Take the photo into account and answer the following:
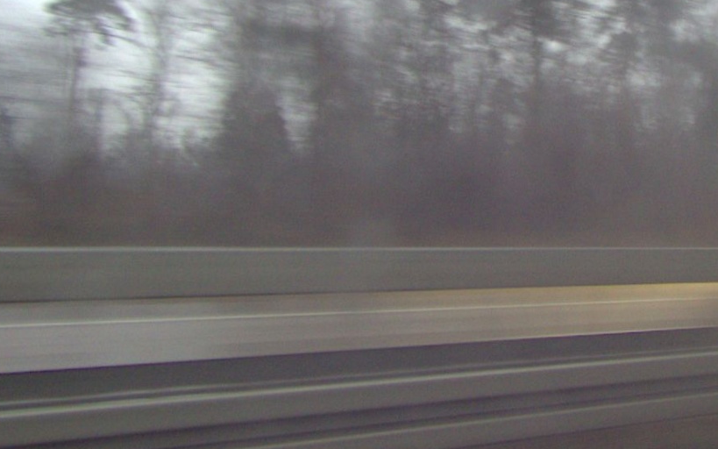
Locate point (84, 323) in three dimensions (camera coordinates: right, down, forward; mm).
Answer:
(-978, 345, 3385)

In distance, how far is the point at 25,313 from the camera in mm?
3274

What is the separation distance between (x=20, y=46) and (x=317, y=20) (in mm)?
9860

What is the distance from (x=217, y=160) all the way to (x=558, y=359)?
27.8 metres

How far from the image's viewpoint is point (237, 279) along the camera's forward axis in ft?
11.5

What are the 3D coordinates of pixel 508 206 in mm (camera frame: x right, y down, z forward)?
(6375, -745, 36256)

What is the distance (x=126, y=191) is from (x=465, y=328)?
2654 centimetres

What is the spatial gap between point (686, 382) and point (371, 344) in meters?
1.59

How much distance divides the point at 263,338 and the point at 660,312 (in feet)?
7.75

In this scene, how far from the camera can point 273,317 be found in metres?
3.74

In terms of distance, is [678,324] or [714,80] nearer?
[678,324]

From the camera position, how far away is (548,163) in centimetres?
4463

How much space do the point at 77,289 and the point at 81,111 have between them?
27.4m

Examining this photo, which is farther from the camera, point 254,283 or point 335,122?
point 335,122

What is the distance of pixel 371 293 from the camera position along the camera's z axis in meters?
3.67

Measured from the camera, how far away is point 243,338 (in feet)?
13.0

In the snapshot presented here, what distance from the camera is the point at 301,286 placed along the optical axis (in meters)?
3.59

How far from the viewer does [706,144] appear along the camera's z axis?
6551 cm

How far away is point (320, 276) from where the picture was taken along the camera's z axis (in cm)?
362

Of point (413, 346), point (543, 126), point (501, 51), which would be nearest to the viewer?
point (413, 346)

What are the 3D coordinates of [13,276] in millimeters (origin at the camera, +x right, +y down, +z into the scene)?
(-1160, 170, 3226)

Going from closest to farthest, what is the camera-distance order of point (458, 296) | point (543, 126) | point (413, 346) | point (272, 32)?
point (458, 296), point (413, 346), point (272, 32), point (543, 126)
